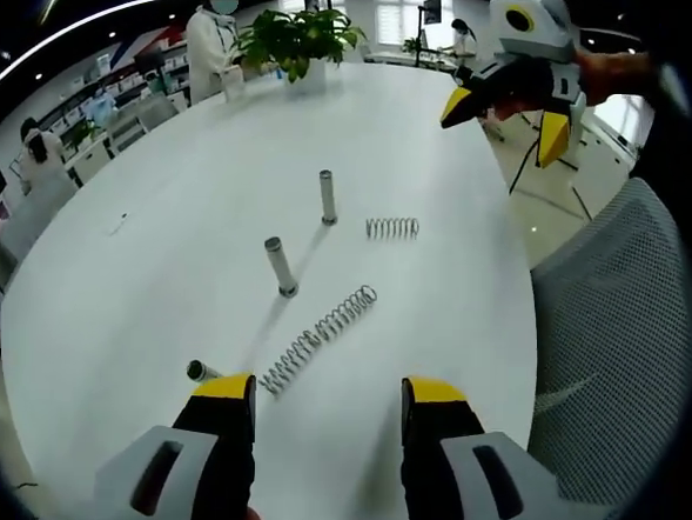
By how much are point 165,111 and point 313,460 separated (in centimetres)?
269.9

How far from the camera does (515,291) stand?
197 millimetres

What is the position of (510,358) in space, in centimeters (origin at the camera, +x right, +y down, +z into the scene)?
(13.4, 7.8, 15.7)

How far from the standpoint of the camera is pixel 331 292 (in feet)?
0.666

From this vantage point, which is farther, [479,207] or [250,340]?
[479,207]

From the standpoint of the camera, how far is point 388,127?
17.17 inches

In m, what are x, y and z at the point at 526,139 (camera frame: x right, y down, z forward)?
(2.647, -1.747, 2.582)

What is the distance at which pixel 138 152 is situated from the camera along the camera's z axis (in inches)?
21.10

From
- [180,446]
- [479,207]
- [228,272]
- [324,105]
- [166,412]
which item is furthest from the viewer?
[324,105]

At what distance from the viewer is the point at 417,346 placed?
17.1 centimetres

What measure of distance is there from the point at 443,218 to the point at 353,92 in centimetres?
62.9

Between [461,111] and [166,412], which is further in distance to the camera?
[461,111]

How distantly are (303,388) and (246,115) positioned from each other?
0.675 m

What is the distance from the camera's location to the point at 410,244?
9.28 inches

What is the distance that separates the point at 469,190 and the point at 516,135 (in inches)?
144.09

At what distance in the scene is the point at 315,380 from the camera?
0.514 ft

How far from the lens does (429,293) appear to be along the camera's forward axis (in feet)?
0.655

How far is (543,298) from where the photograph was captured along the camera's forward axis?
19.0cm

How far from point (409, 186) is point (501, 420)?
0.272 meters

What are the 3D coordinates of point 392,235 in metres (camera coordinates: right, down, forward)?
(0.047, -0.024, 0.243)

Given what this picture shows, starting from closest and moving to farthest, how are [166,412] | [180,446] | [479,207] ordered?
[180,446] → [166,412] → [479,207]

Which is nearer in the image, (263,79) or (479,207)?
(479,207)

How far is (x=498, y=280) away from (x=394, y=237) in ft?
0.372
